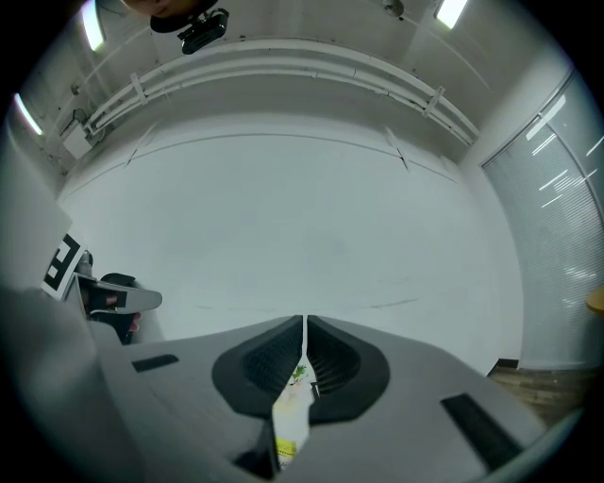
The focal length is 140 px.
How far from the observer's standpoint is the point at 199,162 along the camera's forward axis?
0.72 metres

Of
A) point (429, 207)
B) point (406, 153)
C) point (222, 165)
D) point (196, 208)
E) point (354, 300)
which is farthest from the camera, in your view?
point (406, 153)

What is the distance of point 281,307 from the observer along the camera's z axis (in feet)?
1.73

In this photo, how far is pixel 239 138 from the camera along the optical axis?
0.82 m

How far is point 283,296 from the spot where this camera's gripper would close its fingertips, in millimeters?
469

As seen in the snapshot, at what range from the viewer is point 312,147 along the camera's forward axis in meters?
0.85

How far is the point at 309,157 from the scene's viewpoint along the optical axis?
812mm

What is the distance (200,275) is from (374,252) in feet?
2.62

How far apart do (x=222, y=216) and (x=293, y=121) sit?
3.453 ft

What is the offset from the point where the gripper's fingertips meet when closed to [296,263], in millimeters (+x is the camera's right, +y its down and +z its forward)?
(-25, 27, 485)

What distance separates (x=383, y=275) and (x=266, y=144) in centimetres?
104.3

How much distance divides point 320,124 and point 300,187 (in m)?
0.82

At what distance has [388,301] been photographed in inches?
22.88

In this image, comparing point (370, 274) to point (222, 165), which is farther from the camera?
point (222, 165)

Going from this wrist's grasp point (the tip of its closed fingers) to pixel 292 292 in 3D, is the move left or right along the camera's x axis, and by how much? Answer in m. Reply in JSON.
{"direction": "left", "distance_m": 0.042}

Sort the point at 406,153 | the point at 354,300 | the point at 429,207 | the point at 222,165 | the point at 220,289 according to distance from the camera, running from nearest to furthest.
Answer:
1. the point at 220,289
2. the point at 354,300
3. the point at 222,165
4. the point at 429,207
5. the point at 406,153

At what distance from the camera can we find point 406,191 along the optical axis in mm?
837

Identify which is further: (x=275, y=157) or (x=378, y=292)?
(x=275, y=157)

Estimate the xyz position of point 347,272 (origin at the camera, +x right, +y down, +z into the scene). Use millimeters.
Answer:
(191, 121, 605)

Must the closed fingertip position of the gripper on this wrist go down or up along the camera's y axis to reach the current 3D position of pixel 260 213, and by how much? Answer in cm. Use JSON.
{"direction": "up", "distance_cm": 19.9}

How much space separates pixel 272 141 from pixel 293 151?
17.9 centimetres

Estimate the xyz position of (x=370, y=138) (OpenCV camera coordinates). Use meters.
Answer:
(0.609, -0.982, 1.065)

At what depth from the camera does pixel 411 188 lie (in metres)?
0.86

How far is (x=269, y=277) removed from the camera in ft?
1.84

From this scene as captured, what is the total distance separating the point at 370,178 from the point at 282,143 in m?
0.62

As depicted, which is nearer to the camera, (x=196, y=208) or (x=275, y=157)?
(x=196, y=208)

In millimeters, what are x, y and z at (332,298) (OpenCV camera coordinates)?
(117, 223, 561)
